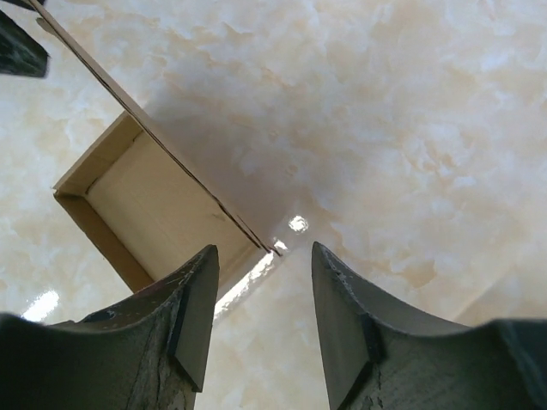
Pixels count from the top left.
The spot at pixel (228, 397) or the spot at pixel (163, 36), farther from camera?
The spot at pixel (163, 36)
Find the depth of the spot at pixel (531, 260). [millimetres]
202 millimeters
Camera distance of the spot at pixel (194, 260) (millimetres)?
122 millimeters
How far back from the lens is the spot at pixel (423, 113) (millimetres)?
223 millimeters
